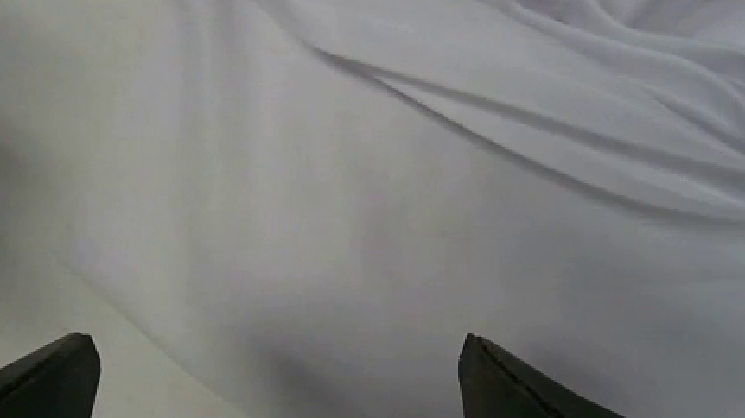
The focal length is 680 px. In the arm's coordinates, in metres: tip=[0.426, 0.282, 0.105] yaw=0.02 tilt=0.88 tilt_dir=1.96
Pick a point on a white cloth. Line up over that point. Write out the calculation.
White cloth: pixel (522, 99)
Spot straight below the gripper: (393, 303)
Offset right in the picture ≈ 0.040 m
Offset up in the picture ≈ 0.065 m
Picture right, in the arm's axes = (cos(yaw), sin(yaw)) = (cos(0.02), sin(0.02)) = (1.000, 0.020)
Picture up, in the arm's axes = (-sin(yaw), cos(yaw)) = (-0.020, 1.000)
Move = offset right × picture right + offset up × picture up = 0.040 × (1.000, 0.020) + 0.065 × (-0.020, 1.000) = (0.039, 0.066) m
Target = tip + move = (0.426, 0.282) + (0.039, 0.066) = (0.465, 0.348) m
Length of the move = √(0.039² + 0.066²) = 0.077 m
Lined up before the move (within 0.02 m)? 0.077 ≥ 0.02, so no
